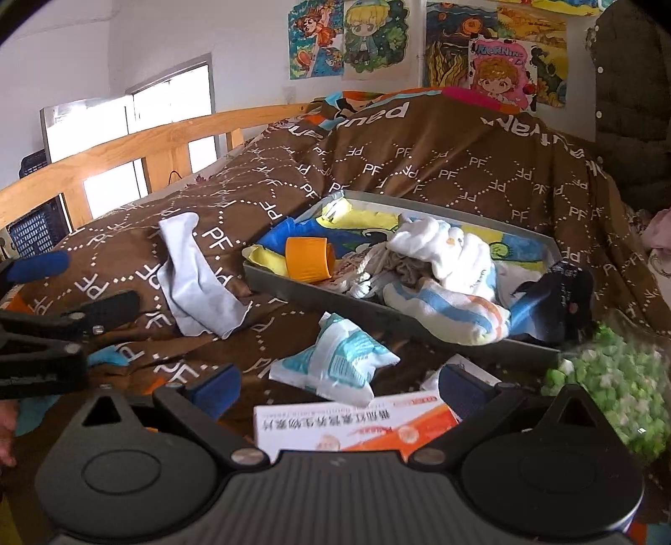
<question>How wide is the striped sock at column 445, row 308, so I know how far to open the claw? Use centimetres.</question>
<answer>3.8 cm</answer>
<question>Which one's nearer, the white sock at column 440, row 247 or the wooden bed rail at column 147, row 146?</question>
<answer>The white sock</answer>
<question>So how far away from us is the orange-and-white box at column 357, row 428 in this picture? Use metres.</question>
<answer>0.173 m</answer>
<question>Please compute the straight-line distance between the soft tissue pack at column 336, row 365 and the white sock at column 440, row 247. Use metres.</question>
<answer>0.139 m</answer>
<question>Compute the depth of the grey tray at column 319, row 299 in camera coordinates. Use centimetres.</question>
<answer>30.4 cm</answer>
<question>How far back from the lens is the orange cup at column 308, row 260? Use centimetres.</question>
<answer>29.8 cm</answer>
